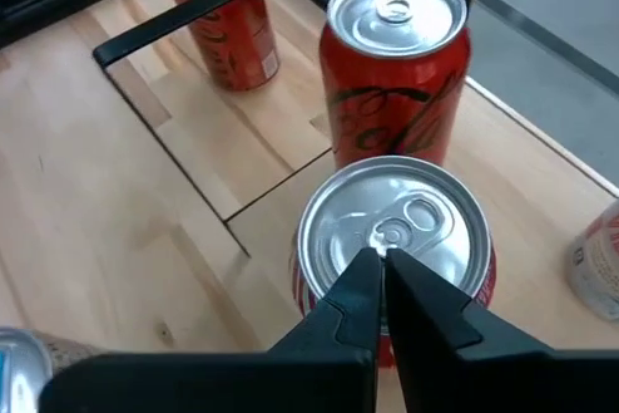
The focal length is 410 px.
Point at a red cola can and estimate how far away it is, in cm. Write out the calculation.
Position in the image: (396, 38)
Opposite edges: (324, 72), (467, 69)
Span in the image = √((467 - 324)² + (72 - 69)²) = 143 px
Actual span ≈ 5.8 cm
Distance = focal length × actual span / span in the image = 410 × 5.8 / 143 = 16.6 cm
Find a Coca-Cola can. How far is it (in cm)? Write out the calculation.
Position in the image: (391, 203)
Opposite edges: (295, 237), (489, 229)
Span in the image = √((489 - 295)² + (237 - 229)²) = 194 px
Actual span ≈ 5.5 cm
Distance = focal length × actual span / span in the image = 410 × 5.5 / 194 = 11.6 cm
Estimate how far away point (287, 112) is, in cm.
35.6
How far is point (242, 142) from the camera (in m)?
0.344
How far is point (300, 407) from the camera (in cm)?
3.5
